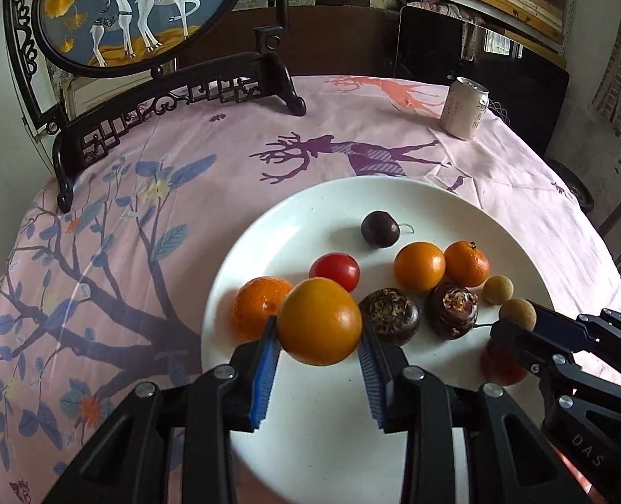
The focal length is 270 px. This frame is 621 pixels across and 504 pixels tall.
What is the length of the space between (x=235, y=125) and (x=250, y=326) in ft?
0.997

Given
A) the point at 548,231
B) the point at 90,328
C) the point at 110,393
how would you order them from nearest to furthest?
the point at 110,393
the point at 90,328
the point at 548,231

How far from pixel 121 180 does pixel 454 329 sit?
385 millimetres

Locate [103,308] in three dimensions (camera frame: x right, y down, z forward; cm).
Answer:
(-18.2, 4.9, 18.2)

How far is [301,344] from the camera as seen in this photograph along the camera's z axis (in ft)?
0.335

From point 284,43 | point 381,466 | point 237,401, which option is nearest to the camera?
point 237,401

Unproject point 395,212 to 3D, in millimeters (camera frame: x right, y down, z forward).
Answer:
(72, -34, 222)

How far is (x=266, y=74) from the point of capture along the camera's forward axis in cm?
35.8

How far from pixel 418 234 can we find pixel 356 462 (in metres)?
0.181

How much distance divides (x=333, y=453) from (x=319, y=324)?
0.307 ft

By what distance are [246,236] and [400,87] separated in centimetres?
49.0

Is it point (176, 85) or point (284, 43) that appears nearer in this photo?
point (176, 85)

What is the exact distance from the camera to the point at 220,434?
0.172 ft

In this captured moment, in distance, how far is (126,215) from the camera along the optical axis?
0.800 feet

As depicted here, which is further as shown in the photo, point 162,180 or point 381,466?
point 162,180

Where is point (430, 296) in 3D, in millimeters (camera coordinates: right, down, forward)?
(82, 30, 171)

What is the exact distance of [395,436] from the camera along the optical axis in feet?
0.431

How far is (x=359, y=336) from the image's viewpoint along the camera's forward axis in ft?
0.361

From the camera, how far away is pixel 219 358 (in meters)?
0.137

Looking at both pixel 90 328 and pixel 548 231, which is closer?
pixel 90 328

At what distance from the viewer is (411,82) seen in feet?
1.601

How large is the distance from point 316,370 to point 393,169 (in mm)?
221

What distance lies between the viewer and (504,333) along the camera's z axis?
0.116m
